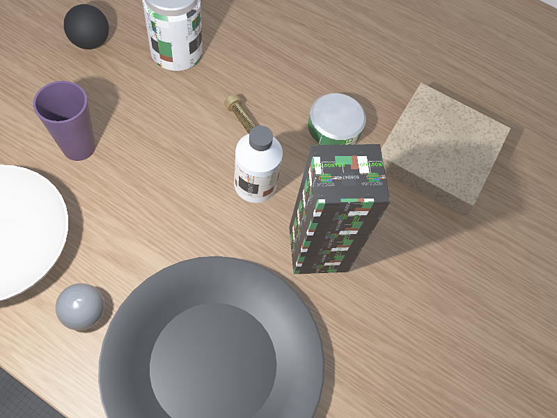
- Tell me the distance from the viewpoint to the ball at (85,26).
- 839 mm.
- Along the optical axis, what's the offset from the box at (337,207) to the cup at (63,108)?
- 189 mm.
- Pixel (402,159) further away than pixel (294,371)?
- Yes.
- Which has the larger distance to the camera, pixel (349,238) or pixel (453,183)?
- Pixel (453,183).
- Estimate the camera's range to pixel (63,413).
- 657 mm.
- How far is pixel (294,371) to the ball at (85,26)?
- 581 mm.
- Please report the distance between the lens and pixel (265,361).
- 701 mm.
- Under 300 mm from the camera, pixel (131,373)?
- No.
